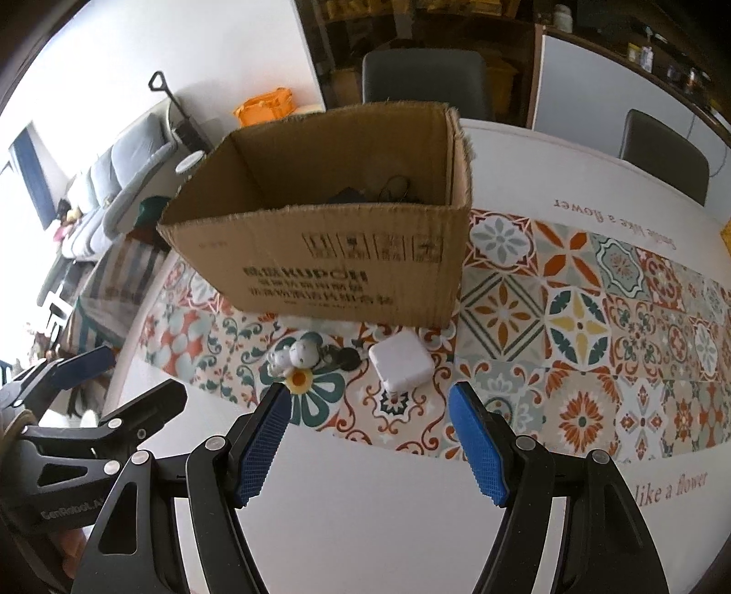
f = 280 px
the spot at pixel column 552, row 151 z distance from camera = 0.375 m
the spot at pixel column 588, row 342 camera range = 0.222 m
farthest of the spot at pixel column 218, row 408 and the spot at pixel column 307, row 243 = The spot at pixel column 218, row 408
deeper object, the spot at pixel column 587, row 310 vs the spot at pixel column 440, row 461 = The spot at pixel column 587, row 310
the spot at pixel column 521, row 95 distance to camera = 0.729 m
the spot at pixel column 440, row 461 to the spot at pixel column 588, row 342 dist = 0.189 m
